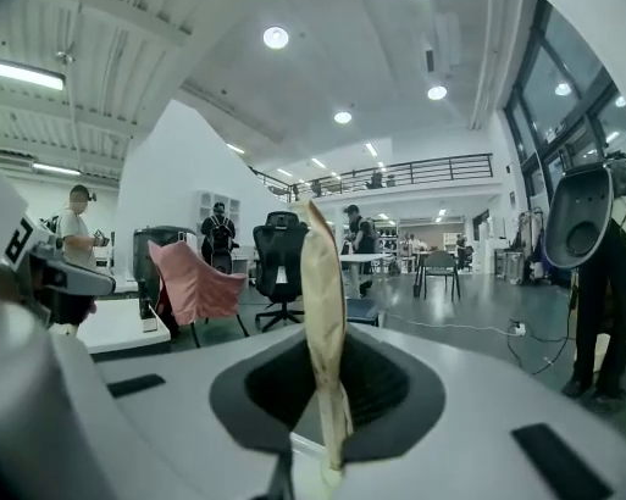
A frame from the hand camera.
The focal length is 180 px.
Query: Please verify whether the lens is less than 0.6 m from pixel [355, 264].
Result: No.
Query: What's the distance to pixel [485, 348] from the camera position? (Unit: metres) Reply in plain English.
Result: It's roughly 1.02 m from the lens.
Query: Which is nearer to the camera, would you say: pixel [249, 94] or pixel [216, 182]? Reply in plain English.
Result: Pretty sure it's pixel [216, 182].
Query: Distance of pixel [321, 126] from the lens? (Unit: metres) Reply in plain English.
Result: It's 5.93 m away.
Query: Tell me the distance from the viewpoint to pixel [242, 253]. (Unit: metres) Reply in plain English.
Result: Depth: 3.92 m.
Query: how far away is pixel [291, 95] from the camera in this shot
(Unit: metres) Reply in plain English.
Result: Around 4.66 m.
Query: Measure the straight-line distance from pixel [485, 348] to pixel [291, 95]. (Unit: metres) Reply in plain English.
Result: They're about 7.02 m apart.
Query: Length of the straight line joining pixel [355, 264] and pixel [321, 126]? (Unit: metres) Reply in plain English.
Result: Just about 6.43 m.
